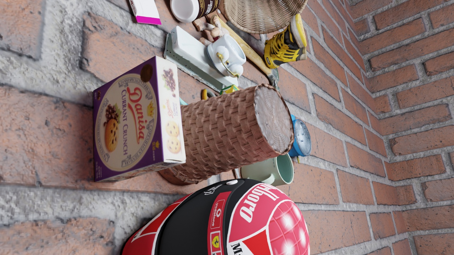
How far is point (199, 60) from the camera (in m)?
0.689
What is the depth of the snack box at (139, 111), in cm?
45.8
